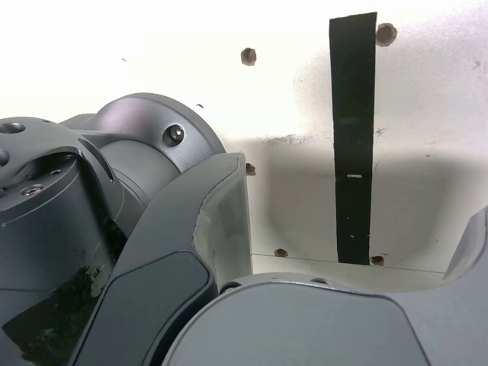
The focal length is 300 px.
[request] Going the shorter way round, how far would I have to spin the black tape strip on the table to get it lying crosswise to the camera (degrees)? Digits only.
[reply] 80
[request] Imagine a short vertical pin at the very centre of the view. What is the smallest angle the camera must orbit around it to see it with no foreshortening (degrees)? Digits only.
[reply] 54
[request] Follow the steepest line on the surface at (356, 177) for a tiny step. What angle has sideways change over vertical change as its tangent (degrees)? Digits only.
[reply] 90
